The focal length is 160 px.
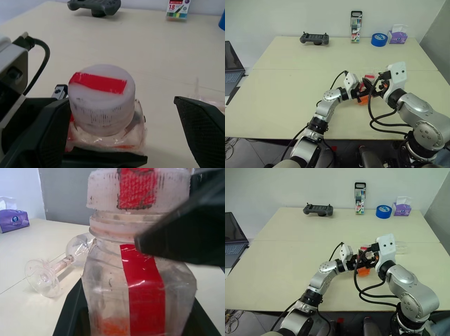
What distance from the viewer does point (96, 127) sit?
0.086 meters

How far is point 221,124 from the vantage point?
0.064 m

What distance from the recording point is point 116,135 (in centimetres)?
9.2

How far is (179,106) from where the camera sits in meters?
0.098

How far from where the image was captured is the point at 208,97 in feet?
0.945

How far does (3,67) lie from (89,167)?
7.8 cm

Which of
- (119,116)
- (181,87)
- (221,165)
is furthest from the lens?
(181,87)

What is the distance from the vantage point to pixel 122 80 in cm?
8.9

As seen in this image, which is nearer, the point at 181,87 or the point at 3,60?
the point at 3,60

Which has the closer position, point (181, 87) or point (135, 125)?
point (135, 125)

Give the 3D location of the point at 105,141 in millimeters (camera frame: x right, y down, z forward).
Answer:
(-4, 34, 92)

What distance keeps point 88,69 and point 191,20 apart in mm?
561

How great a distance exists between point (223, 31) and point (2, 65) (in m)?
0.566

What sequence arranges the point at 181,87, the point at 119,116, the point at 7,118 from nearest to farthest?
1. the point at 119,116
2. the point at 7,118
3. the point at 181,87

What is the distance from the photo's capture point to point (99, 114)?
3.11 inches

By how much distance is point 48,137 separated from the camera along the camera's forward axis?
6.2 centimetres

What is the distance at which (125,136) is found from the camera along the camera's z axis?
93 mm

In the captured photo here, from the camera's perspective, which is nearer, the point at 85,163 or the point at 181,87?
the point at 85,163

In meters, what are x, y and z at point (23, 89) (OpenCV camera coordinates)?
(-0.068, 0.005, 0.117)

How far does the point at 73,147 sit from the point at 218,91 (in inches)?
11.88

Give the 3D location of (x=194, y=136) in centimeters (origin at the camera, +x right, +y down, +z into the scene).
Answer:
(4.2, 2.7, 7.9)

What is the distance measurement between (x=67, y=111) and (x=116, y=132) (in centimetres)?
3.1

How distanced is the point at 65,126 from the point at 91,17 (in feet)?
1.955
